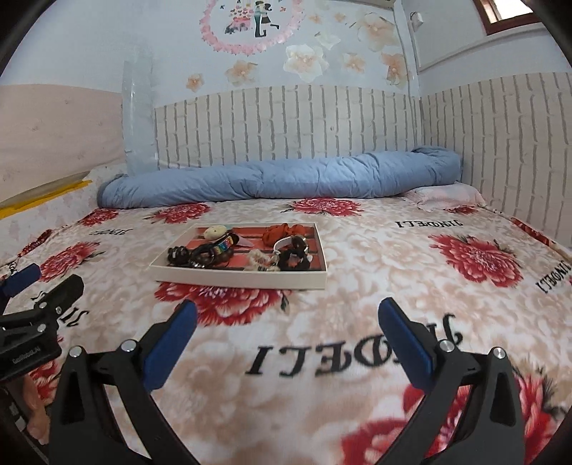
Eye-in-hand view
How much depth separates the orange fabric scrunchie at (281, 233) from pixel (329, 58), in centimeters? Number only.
54.3
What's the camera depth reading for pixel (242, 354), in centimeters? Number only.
23.2
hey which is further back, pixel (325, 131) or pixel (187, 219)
pixel (325, 131)
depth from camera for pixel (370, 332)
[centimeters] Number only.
24.8
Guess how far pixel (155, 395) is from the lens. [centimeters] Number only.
15.5
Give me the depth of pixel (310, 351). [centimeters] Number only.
23.5
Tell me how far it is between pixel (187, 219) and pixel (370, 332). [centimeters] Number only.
69.8
